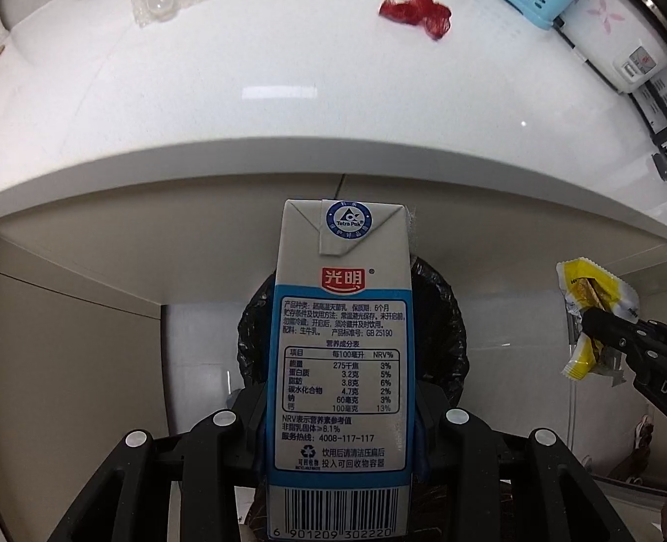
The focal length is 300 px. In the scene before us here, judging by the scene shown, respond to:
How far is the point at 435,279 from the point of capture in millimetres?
378

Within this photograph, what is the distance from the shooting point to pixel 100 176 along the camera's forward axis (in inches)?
5.84

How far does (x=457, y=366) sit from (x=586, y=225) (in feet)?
0.950

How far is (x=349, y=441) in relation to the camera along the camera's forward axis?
2.79 inches

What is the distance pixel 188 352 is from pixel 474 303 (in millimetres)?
1013

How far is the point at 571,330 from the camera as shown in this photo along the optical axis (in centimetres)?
110.9

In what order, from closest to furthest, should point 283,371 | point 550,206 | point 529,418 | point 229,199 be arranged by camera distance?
point 283,371 → point 229,199 → point 550,206 → point 529,418

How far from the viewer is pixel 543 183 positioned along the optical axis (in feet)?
0.637

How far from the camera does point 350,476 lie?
0.221ft

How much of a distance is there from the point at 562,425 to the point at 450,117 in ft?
5.117

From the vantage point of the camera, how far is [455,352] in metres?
0.364

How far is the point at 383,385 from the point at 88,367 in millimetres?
593

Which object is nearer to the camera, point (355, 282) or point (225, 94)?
point (355, 282)

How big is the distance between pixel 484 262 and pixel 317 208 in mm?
534

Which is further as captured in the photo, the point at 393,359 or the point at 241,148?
the point at 241,148

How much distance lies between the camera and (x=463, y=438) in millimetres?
63

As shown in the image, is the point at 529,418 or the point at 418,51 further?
the point at 529,418

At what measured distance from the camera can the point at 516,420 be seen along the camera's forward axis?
3.233 feet

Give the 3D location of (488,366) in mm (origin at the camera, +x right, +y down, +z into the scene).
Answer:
(594, 360, 1012)

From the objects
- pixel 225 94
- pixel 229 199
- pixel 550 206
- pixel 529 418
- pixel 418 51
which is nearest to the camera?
pixel 225 94

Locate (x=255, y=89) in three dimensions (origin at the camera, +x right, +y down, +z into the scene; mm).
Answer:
(-48, -111, 157)

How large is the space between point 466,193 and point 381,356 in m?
0.238

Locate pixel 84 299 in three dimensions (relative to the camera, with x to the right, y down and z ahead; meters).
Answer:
(-0.462, 0.044, 0.420)
